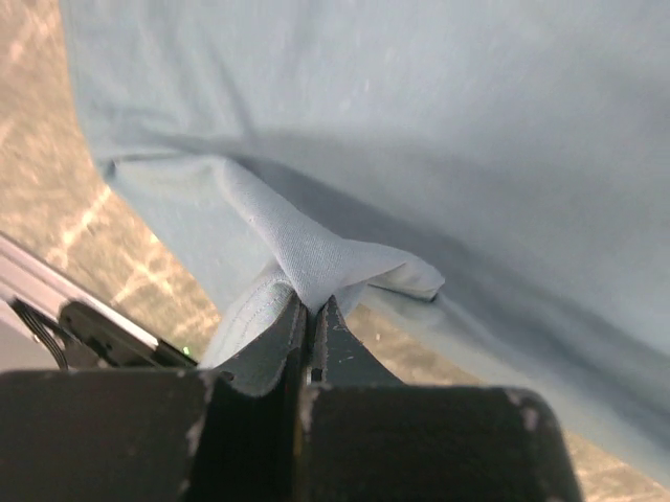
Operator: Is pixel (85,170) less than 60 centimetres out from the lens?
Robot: Yes
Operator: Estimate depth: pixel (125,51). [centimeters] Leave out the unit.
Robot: 23.7
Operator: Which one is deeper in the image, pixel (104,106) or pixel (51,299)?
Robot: pixel (51,299)
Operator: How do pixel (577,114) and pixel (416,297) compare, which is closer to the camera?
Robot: pixel (577,114)
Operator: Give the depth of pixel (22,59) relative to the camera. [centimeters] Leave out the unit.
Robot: 25.7
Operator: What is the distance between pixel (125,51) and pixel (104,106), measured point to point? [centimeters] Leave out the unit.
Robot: 3.9
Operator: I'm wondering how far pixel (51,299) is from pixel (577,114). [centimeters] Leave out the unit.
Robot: 39.3
